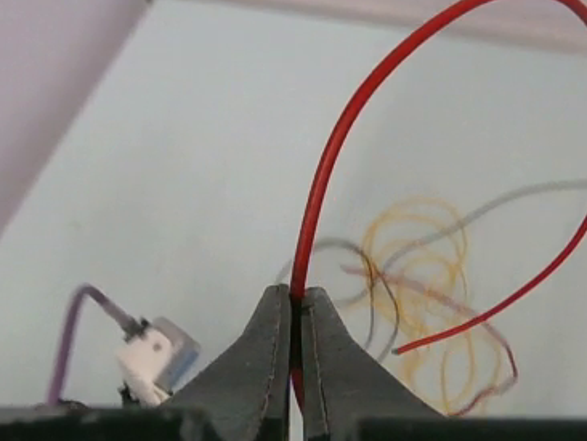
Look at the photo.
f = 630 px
(1) How far back from the surface at 531,435 is the surface at 202,201 along the optical axis? A rough figure will do.
Solution: Something like 710 mm.
(2) Quick one: depth of the surface at 461,395? A rough figure will do.
Solution: It's 561 mm away.
(3) Which is nearest the camera out of the surface at 403,130 and the surface at 135,400?
Solution: Going with the surface at 135,400.
